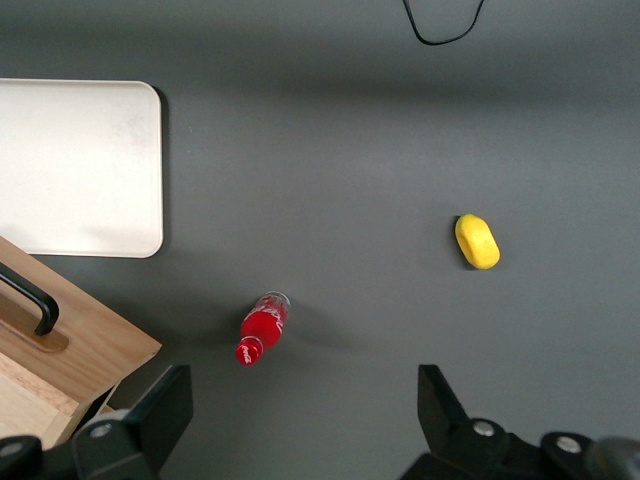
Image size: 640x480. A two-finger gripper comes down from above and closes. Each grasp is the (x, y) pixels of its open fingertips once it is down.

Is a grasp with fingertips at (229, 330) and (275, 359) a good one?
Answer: Yes

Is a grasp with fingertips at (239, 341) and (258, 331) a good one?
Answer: No

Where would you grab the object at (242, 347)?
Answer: [[235, 333], [271, 353]]

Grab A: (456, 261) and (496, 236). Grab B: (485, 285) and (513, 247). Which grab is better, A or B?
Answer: A

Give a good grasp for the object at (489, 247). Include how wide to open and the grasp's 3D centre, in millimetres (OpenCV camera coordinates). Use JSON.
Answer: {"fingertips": [[453, 253], [492, 228]], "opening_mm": 68, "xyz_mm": [222, 1, 576]}

